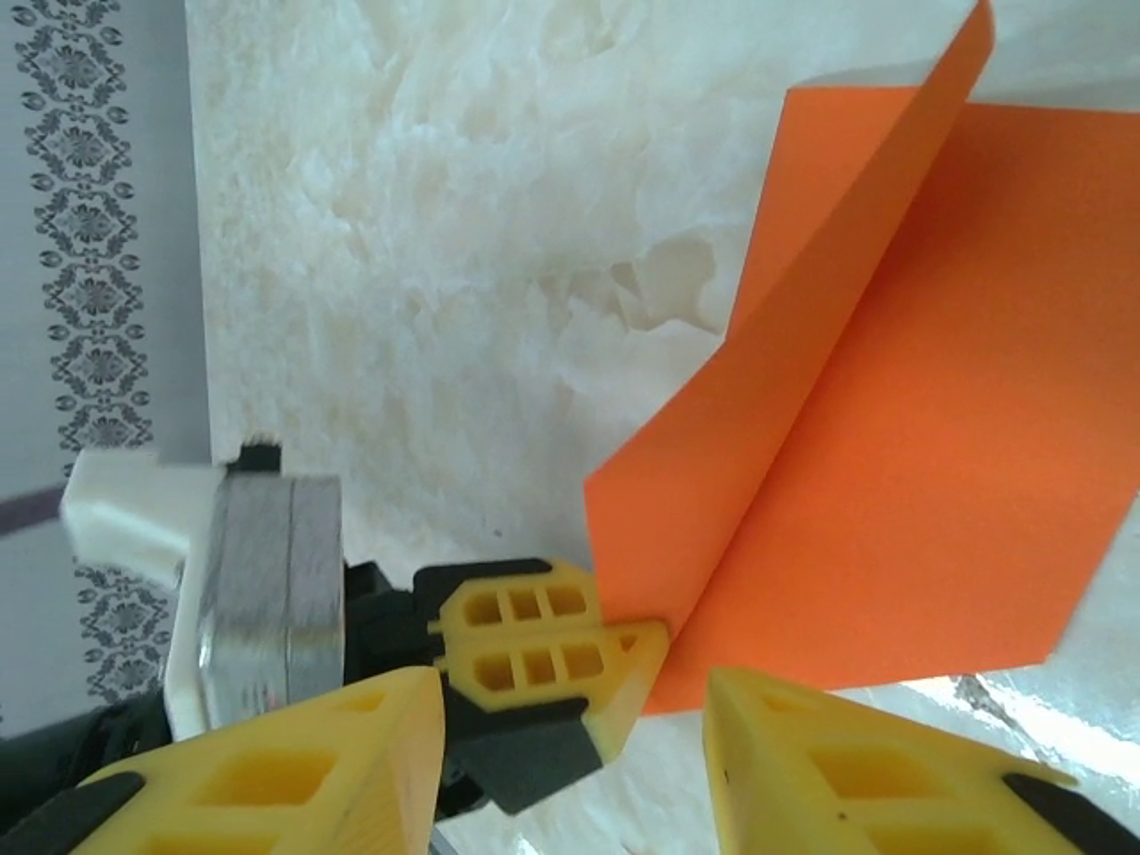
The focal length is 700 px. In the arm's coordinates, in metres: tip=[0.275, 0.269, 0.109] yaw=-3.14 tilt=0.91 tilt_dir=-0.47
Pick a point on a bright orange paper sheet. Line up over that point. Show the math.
Bright orange paper sheet: pixel (880, 494)
Spot straight below the gripper: (903, 565)
Offset right in the image ≈ -0.006 m
Offset up in the image ≈ 0.016 m
Image right, in the arm's axes = (cos(yaw), sin(yaw)) = (cos(-3.14), sin(-3.14)) = (-1.000, -0.002)
Image up, in the arm's axes = (-sin(yaw), cos(yaw)) = (0.002, -1.000)
Move = offset right * image right + offset up * image up = -0.006 * (-1.000, -0.002) + 0.016 * (0.002, -1.000) = (0.006, -0.016) m
New position = tip + move = (0.275, 0.269) + (0.006, -0.016) = (0.281, 0.253) m
Distance to move = sqrt(0.006^2 + (-0.016)^2) = 0.017 m
Lined up before moving (within 0.02 m)? 0.017 < 0.02, so yes
